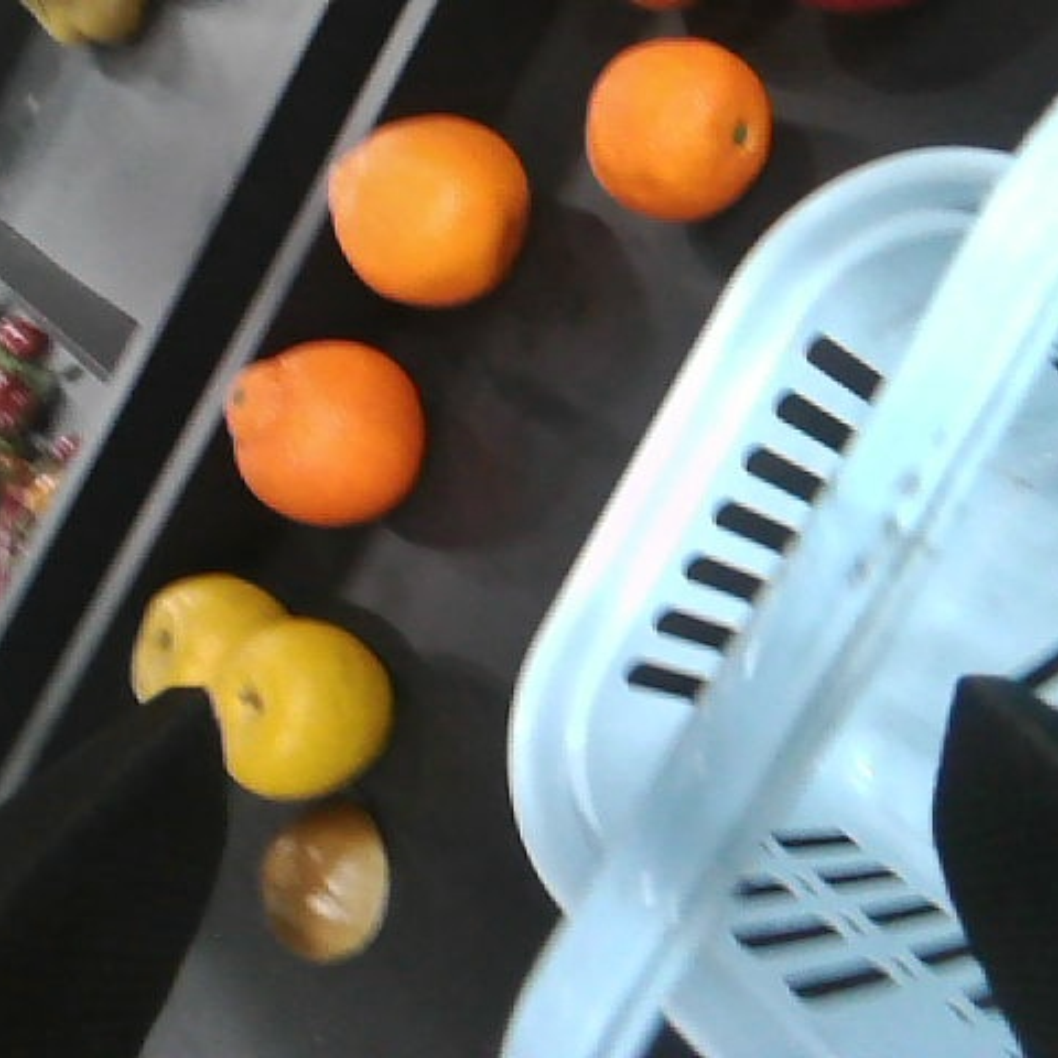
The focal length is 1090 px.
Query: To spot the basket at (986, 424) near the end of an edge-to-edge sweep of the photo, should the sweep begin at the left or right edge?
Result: left
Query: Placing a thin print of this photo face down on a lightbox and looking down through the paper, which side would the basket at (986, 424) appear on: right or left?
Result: left
